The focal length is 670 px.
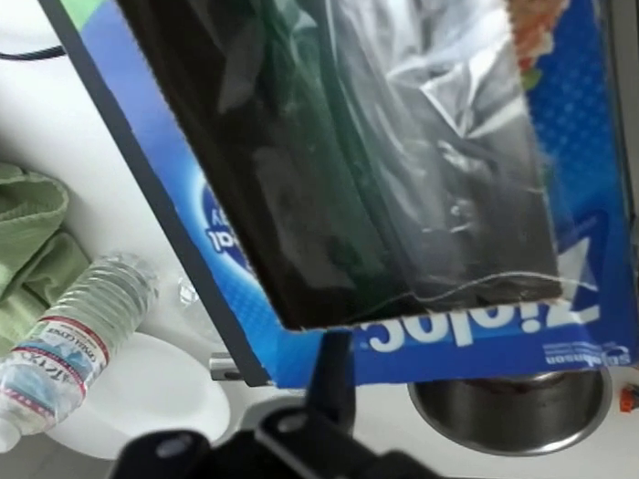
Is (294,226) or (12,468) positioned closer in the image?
(294,226)

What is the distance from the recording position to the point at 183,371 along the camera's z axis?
2.227 feet

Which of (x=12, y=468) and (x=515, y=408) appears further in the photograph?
(x=12, y=468)

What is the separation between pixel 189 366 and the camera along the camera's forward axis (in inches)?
26.41

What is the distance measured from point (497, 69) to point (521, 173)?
0.088ft

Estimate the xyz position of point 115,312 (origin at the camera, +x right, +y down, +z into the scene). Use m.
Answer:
(-0.167, 0.061, 0.580)

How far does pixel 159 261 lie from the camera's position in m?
0.611

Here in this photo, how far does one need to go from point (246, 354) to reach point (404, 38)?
0.121 metres

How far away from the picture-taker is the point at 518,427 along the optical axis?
521 millimetres

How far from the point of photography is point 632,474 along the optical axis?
0.623 m

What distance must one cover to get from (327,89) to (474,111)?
4.5cm

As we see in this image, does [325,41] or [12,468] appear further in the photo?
[12,468]

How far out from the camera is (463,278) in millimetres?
193

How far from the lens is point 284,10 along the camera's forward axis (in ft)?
0.601

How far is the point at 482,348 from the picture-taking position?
0.201 metres

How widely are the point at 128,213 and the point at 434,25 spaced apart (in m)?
0.470

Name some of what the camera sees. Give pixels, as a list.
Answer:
- water bottle [61, 353]

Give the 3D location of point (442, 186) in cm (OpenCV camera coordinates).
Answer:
(3.4, -1.5, 18.4)
